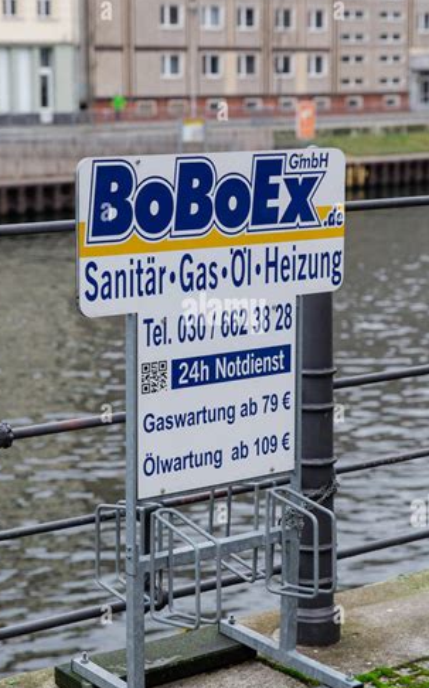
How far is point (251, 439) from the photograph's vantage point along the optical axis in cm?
518

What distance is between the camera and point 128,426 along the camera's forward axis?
16.2 feet

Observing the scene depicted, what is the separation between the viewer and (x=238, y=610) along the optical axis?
1265 cm

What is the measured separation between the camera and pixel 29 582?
45.9ft

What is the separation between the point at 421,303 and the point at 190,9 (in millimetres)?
46382

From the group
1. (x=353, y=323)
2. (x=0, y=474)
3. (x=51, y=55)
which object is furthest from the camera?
(x=51, y=55)

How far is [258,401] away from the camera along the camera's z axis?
5186mm

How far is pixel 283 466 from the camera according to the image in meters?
5.27

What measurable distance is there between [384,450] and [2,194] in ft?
113

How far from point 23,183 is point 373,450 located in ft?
114

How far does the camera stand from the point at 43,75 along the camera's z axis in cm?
7178

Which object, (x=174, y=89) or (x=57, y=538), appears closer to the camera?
(x=57, y=538)

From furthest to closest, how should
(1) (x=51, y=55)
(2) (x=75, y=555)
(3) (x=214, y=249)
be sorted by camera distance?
1. (1) (x=51, y=55)
2. (2) (x=75, y=555)
3. (3) (x=214, y=249)

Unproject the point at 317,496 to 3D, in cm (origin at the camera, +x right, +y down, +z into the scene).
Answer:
(38, 56, 566)

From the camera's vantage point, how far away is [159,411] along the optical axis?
4934mm

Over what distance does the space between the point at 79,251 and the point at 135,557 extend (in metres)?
1.02

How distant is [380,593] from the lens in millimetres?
6562

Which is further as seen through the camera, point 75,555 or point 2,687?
point 75,555

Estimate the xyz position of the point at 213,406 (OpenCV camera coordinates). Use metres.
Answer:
(0.00, 0.21, 5.07)

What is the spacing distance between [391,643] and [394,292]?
2794 centimetres

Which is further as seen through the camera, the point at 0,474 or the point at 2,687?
the point at 0,474

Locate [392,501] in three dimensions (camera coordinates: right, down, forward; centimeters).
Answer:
(190, 168, 1626)

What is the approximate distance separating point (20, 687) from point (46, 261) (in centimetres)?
3386
